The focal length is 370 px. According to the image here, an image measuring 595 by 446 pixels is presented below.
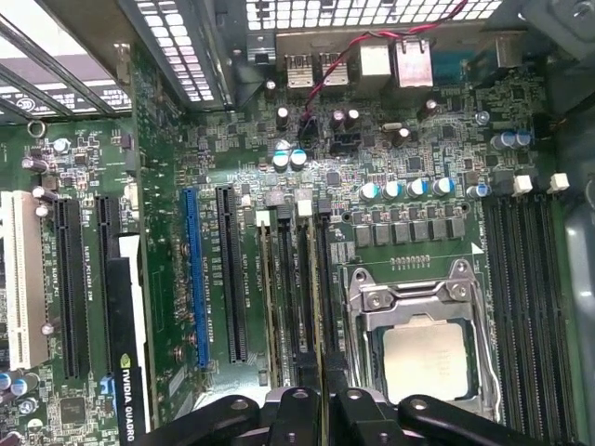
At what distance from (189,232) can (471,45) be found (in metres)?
0.173

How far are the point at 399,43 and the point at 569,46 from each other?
0.235 ft

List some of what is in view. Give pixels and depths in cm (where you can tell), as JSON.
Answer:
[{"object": "green board", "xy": [408, 150], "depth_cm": 20.3}, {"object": "ram", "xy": [315, 308]}]

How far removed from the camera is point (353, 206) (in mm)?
199

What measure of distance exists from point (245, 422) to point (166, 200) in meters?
0.090

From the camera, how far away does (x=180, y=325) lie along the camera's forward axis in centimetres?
15.5

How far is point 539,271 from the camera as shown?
20.1 cm

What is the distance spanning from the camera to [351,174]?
200mm

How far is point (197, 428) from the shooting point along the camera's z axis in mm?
92

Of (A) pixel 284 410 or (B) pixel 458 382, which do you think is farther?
(B) pixel 458 382

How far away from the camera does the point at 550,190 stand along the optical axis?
192 millimetres

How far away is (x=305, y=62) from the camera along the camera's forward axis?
0.184 meters

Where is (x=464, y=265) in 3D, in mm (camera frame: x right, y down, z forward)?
(92, 20, 201)

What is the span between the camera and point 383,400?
11.4 cm

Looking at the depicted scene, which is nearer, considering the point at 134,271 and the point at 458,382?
the point at 134,271

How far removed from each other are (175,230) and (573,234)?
21.2 centimetres

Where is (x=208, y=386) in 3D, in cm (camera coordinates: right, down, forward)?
(-4.5, 8.2, 19.1)
